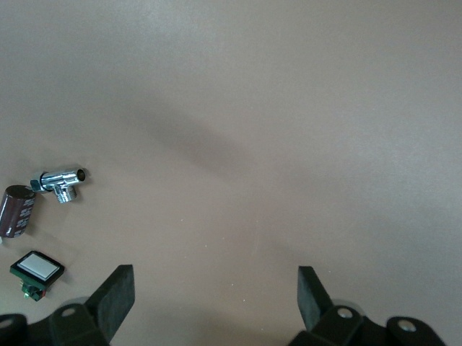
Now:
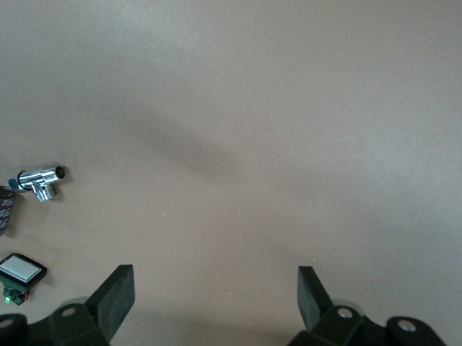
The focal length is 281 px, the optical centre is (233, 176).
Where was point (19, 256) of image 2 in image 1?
[38, 254]
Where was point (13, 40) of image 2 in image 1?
[40, 44]
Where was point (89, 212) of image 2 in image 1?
[107, 214]
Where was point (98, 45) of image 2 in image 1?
[123, 51]
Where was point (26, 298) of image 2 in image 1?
[43, 295]
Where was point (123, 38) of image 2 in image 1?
[149, 44]
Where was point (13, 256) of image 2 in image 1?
[32, 254]
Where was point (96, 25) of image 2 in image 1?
[122, 31]
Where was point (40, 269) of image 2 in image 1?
[58, 268]
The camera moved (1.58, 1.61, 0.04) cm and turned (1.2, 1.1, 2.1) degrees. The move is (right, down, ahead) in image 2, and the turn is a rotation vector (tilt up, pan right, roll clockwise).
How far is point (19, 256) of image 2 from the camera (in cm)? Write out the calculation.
Same point in image 1: (38, 254)
Lens distortion: small
Without the rotation = (38, 254) rotated by (-1.2, -1.1, -2.1) degrees = (32, 269)
Disparity in x = 32 − 19 = 13 px
Pixels from centre = 32 − 233 = -201 px
Depth = (focal length × move right − pixels from centre × move ahead) ÷ disparity = (281 × 1.58 − (-201) × 0.04) ÷ 13 = (443.98 − (-8.04)) ÷ 13 = 452.02 ÷ 13 = 34.8 cm
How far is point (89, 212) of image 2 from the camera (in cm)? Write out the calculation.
Same point in image 1: (107, 214)
Lens distortion: small
Without the rotation = (107, 214) rotated by (-1.2, -1.1, -2.1) degrees = (102, 225)
Disparity in x = 102 − 89 = 13 px
Pixels from centre = 102 − 233 = -131 px
Depth = (focal length × move right − pixels from centre × move ahead) ÷ disparity = (281 × 1.58 − (-131) × 0.04) ÷ 13 = (443.98 − (-5.24)) ÷ 13 = 449.22 ÷ 13 = 34.6 cm
